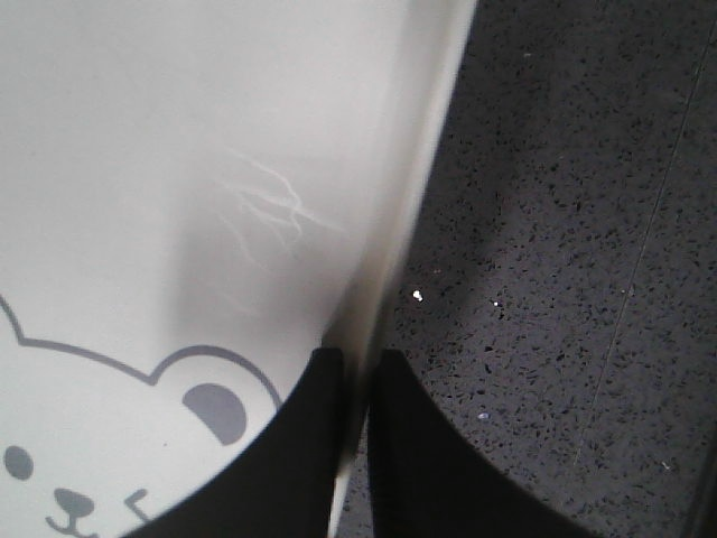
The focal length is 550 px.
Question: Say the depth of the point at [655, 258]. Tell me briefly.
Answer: Close to 258 millimeters.

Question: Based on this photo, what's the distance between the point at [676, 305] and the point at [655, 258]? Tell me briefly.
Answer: About 23 millimeters, straight-line.

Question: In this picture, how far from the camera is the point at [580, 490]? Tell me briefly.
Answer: 260 millimeters.

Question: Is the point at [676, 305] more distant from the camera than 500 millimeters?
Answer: no

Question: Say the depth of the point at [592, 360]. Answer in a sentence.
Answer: That's 259 millimeters.

